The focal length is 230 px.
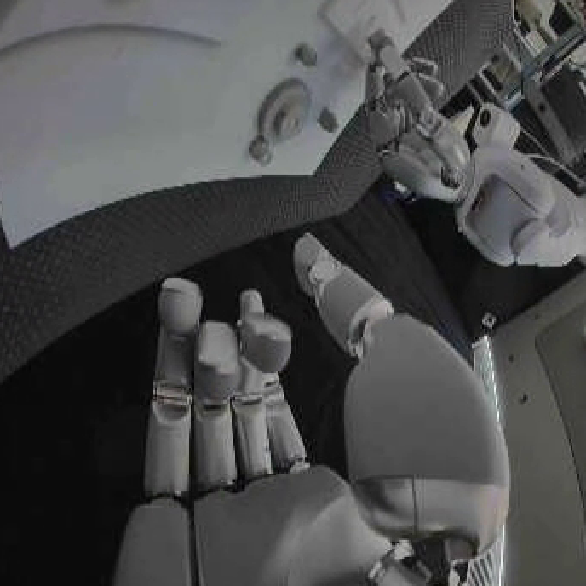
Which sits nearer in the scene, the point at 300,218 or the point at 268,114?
the point at 268,114

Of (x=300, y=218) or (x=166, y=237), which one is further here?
(x=300, y=218)

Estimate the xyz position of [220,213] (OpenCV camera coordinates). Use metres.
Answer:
(-0.095, -0.085, 0.292)

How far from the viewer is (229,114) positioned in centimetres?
17.9

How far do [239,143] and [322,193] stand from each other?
305mm

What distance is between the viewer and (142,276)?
0.25m

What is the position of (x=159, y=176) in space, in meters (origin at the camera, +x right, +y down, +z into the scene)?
(-0.114, -0.083, 0.173)

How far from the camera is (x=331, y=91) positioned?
0.775 ft

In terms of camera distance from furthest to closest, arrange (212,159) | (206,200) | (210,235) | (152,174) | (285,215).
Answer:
(285,215) > (210,235) > (206,200) > (212,159) > (152,174)

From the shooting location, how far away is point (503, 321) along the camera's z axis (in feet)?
6.88

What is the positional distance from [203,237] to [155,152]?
0.15 metres

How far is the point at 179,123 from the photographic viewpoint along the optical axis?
0.495ft

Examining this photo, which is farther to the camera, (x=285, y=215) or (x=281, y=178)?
(x=285, y=215)

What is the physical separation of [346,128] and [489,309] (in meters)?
2.98

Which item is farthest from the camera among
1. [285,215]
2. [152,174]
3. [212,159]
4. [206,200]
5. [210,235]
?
[285,215]

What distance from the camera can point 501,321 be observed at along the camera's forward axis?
211.9 centimetres

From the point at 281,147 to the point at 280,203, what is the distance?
129 mm

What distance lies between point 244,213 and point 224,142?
136 millimetres

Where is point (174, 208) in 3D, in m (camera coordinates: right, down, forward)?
(-0.123, -0.073, 0.219)

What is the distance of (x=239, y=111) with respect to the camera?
0.18 m

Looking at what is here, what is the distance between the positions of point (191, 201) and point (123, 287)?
113 mm

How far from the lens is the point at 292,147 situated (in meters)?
0.28

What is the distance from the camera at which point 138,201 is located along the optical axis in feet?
0.58
